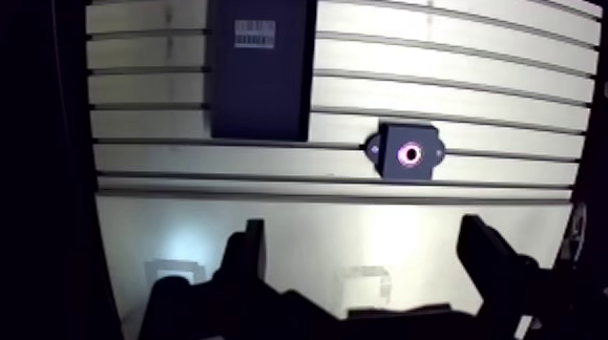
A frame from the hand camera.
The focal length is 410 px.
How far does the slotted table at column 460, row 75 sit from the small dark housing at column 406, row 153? ~0.139m
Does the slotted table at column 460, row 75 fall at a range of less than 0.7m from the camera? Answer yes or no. yes
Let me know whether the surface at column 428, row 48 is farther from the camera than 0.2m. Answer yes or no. yes
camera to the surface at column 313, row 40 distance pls I'd estimate 0.481m.
